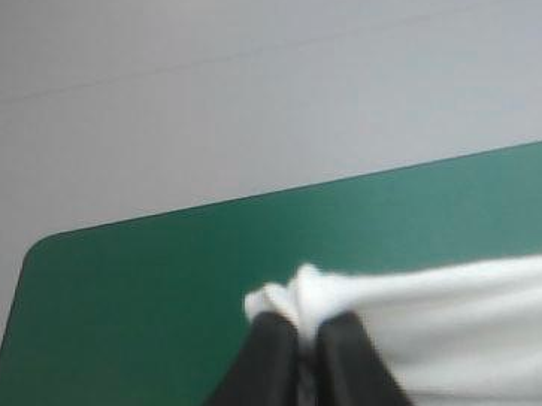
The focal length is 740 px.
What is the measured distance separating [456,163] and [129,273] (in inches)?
14.60

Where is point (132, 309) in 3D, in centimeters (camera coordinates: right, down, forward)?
(-13.8, 10.6, 74.9)

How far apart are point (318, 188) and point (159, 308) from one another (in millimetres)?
216

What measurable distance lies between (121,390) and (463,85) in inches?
21.86

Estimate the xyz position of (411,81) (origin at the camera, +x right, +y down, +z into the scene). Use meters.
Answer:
(0.186, -0.162, 0.965)

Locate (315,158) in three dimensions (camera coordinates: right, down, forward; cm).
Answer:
(5.9, -5.8, 96.4)

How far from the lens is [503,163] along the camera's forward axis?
78.4 cm

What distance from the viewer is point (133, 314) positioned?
0.746 metres

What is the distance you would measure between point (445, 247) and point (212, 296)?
9.24 inches

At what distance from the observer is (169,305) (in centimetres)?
74.4

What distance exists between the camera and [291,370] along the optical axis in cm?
9.8

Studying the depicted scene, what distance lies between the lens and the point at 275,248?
0.767 metres

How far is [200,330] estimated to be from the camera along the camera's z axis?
712mm

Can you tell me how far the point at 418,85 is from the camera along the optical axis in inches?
37.59

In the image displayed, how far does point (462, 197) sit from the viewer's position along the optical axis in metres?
0.762

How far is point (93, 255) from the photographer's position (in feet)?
2.685

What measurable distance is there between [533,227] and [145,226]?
41.4 centimetres
